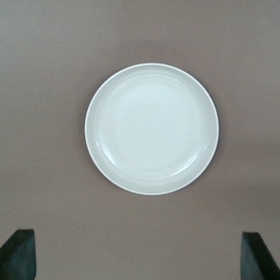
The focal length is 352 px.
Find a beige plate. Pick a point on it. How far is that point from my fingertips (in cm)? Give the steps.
Where the fingertips would meet: at (141, 239), depth ~ 16.4 cm
Beige plate: at (151, 128), depth ~ 53.8 cm
Ahead = object depth - fingertip depth = 53.8 - 16.4 = 37.4 cm
Right of the fingertips ~ -0.9 cm
Down from the fingertips ~ -3.4 cm
Straight-line distance = sqrt(ahead**2 + right**2 + down**2) = sqrt(37.4**2 + (-0.9)**2 + (-3.4)**2) = 37.6 cm
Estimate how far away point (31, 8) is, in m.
0.519
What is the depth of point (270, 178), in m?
0.554
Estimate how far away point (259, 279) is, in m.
0.120
